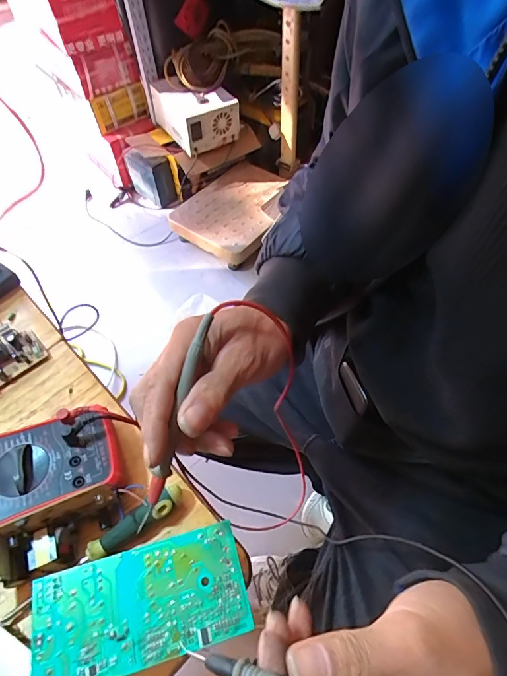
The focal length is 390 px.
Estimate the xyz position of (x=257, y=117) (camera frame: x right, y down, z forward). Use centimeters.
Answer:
(1.3, -79.4, 141.9)

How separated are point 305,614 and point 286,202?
0.349 m

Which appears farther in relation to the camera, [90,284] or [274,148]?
[274,148]

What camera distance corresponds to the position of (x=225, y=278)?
1275 millimetres

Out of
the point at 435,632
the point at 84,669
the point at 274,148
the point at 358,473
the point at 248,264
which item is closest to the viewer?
the point at 435,632

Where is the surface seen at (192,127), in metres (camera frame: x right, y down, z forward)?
(-0.193, -0.668, 1.250)

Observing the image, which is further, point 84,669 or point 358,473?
point 358,473

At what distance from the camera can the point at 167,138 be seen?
4.534 ft

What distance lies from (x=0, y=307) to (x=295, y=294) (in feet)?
1.254

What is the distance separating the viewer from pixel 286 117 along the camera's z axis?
1290mm

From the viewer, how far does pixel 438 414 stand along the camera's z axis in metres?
0.327

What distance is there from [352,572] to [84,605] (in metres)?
0.246

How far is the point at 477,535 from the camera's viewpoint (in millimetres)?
404

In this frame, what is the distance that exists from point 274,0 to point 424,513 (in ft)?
4.008

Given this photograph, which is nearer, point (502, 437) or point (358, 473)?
point (502, 437)

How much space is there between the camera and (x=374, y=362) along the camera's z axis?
14.72 inches

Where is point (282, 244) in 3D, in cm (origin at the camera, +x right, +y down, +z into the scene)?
(2.6, -8.2, 34.8)

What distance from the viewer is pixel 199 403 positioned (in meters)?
0.247

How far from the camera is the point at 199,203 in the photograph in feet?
4.403

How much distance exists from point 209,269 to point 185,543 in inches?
42.41

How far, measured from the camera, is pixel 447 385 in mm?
304

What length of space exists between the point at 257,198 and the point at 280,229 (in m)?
1.042

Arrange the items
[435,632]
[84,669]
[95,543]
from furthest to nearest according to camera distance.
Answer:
[95,543] > [84,669] > [435,632]
